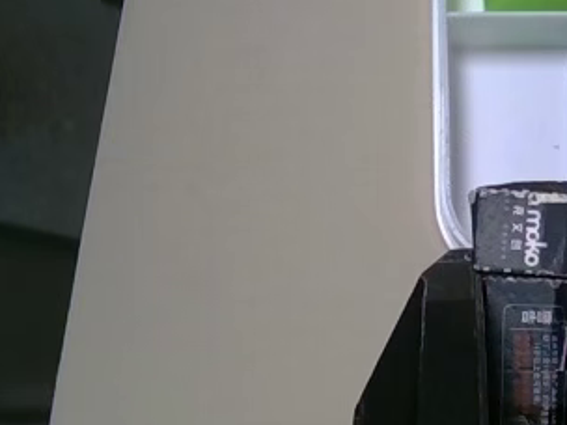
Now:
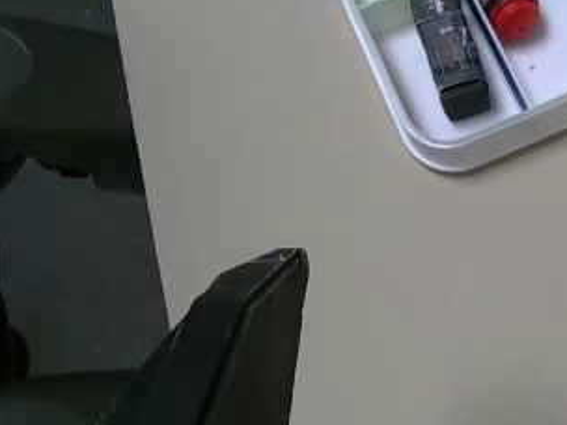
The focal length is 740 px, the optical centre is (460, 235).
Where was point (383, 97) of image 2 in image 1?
[433, 134]
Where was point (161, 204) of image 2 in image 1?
[116, 153]
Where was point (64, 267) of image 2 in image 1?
[63, 30]
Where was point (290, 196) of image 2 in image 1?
[273, 214]
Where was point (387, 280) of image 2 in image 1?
[346, 374]
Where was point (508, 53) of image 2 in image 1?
out of view
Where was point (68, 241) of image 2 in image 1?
[76, 4]
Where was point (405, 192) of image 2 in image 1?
[411, 272]
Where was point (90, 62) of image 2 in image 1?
out of view
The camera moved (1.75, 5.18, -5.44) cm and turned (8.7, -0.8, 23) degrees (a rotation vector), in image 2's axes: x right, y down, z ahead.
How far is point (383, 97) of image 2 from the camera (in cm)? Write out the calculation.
Match in image 1: (433, 134)
Lens distortion: small
Corrected for the turn = (433, 134) rotated by (-8.7, 0.8, -23) degrees = (428, 260)
Disparity in y = 260 - 97 = 163 px
Pixels from centre = 260 - 235 = 25 px
Depth = (focal length × move down - pixels from centre × move ahead) / disparity = (740 × 5.18 - 25 × (-5.44)) / 163 = (3833.2 - (-136)) / 163 = 3969.2 / 163 = 24.4 cm
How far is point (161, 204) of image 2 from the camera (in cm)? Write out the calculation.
Match in image 1: (116, 153)
Lens distortion: small
Corrected for the turn = (116, 153) rotated by (-8.7, 0.8, -23) degrees = (143, 402)
Disparity in y = 402 - 204 = 198 px
Pixels from centre = 402 - 235 = 167 px
Depth = (focal length × move down - pixels from centre × move ahead) / disparity = (740 × 5.18 - 167 × (-5.44)) / 198 = (3833.2 - (-908.48)) / 198 = 4741.68 / 198 = 23.9 cm
